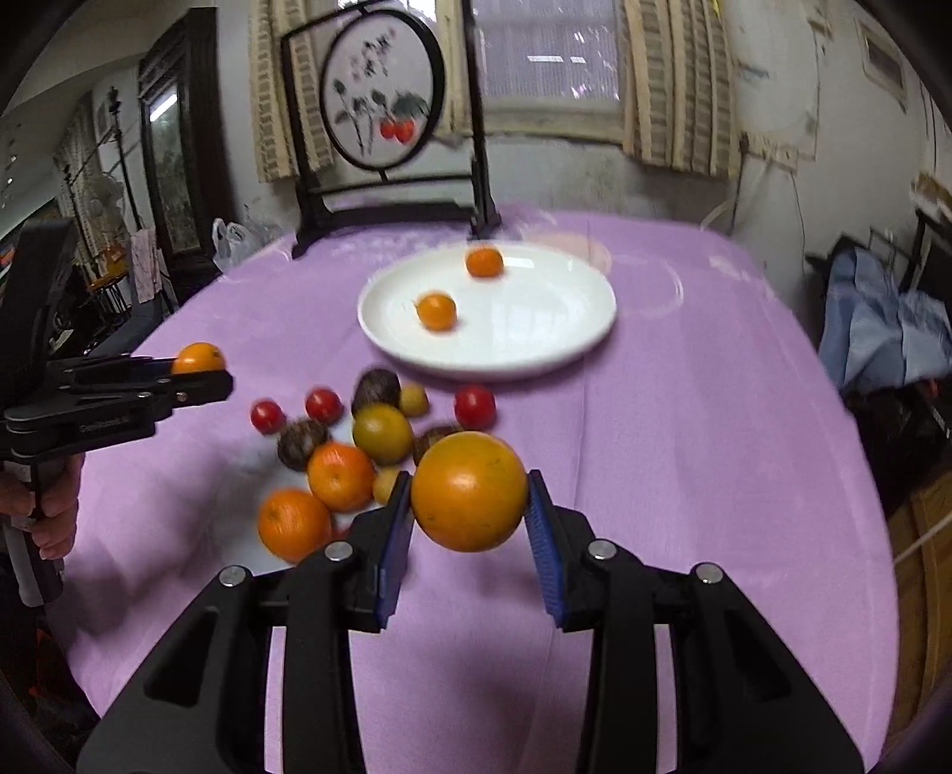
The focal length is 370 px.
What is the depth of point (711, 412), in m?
0.242
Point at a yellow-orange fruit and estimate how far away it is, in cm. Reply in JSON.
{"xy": [469, 490], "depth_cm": 9.5}
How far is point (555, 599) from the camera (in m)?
0.065
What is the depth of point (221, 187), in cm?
115.7
